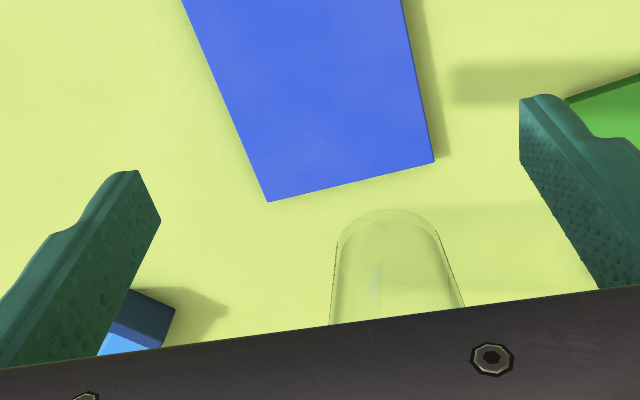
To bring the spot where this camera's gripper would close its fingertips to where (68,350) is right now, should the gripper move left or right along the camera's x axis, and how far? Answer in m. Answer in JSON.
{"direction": "left", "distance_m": 0.056}

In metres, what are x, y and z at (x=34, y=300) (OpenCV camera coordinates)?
(-0.060, 0.021, 0.107)

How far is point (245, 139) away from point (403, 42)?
0.084m

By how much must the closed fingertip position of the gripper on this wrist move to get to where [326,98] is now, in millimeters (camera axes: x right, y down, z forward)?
(1, -35, 77)

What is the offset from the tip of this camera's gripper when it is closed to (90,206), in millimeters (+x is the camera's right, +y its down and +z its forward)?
(-64, 12, -13)

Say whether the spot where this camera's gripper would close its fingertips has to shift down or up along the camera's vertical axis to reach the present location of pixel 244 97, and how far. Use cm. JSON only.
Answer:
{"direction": "up", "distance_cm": 3.6}

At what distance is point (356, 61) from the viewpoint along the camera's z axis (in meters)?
0.220

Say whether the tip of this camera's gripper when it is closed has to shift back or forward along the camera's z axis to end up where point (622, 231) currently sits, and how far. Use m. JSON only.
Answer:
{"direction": "back", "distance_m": 0.063}

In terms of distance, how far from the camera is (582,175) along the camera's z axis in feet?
0.343

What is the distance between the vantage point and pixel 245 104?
233mm

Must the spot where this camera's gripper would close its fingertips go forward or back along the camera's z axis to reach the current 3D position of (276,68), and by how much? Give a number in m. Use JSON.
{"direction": "forward", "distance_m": 0.071}

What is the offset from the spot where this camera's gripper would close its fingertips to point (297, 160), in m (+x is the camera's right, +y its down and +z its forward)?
(-0.013, -0.009, 0.095)

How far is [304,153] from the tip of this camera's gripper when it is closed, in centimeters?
9.4

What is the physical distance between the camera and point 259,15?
211 millimetres

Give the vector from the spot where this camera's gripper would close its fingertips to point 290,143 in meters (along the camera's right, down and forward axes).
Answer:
(-0.016, -0.016, 0.090)

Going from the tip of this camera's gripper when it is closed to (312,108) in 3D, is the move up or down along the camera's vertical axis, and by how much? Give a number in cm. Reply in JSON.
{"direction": "up", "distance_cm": 3.1}

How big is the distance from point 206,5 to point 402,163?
0.368 ft

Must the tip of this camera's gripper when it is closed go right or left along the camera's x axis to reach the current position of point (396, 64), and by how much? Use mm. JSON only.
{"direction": "right", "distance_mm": 31}

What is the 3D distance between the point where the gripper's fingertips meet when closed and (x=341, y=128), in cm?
8.8

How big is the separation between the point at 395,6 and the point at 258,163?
95 mm
